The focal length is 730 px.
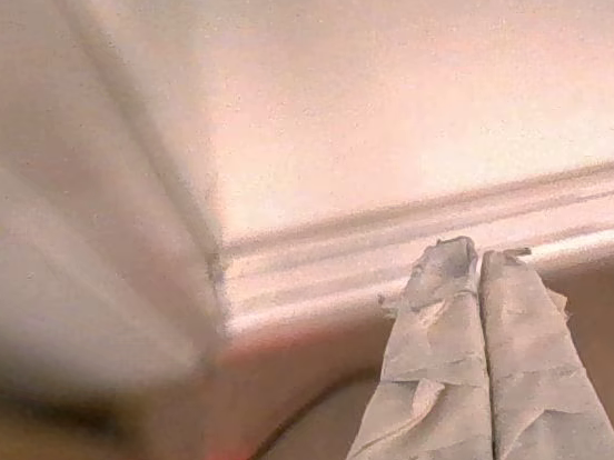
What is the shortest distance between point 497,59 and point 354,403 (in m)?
0.46

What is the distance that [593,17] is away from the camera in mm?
902

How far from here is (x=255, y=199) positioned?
2.785 ft

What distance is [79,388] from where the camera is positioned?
754 millimetres

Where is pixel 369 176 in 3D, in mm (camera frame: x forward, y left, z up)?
(846, -76, 62)

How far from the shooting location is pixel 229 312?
2.661ft

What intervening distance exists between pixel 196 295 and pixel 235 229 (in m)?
0.13

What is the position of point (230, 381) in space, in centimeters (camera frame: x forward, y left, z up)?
(85.0, 8.7, -17.9)

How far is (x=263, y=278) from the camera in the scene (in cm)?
82.0

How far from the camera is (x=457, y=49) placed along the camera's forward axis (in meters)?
0.90

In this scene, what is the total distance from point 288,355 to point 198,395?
4.48 inches

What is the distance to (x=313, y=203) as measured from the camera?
2.744ft

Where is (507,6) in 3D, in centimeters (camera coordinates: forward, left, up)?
(90.9, -25.5, 28.2)

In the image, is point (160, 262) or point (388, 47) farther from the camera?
point (388, 47)

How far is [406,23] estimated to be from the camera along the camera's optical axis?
2.940 ft

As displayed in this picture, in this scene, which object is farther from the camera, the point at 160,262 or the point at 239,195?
the point at 239,195

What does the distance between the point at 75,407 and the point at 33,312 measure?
285 millimetres

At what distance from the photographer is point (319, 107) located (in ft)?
2.85

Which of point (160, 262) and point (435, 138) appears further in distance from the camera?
point (435, 138)

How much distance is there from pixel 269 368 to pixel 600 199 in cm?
44.2

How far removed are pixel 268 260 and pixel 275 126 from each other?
0.16 metres
